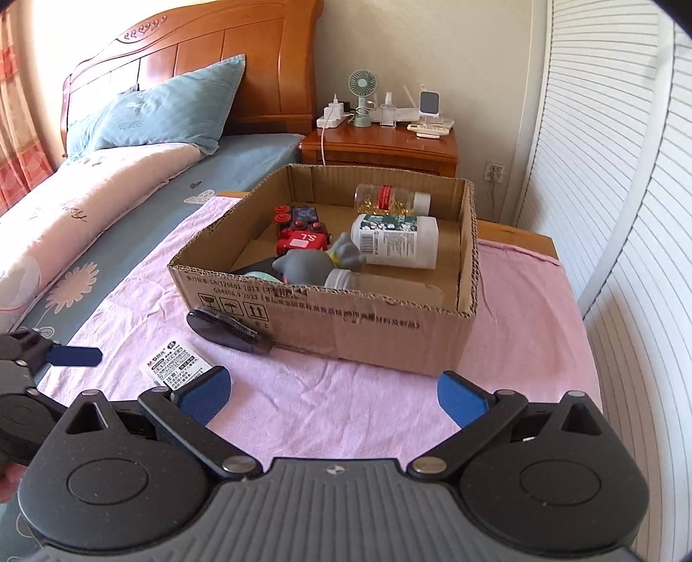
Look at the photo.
> The red toy vehicle at <302, 241> and the blue pillow at <159, 112>: which of them is farther from the lens?
A: the red toy vehicle
B: the blue pillow
B: the blue pillow
> Does the white bottle at <396, 239> appear deeper in the image than the wooden nightstand at <381, 147>?
A: Yes
B: No
B: No
> Assess if the bed at <86, 208> is at a larger distance from the camera than the packet at <176, 365>.
A: No
B: Yes
B: Yes
> How far off is the small green fan at <362, 85> from whoever took this picture?
A: 91.8 cm
B: 46.9 cm
A: 91.8 cm
> Which is nearer to us in this shot, pixel <214, 523> or pixel <449, 209>?
A: pixel <449, 209>
B: pixel <214, 523>
B: pixel <214, 523>
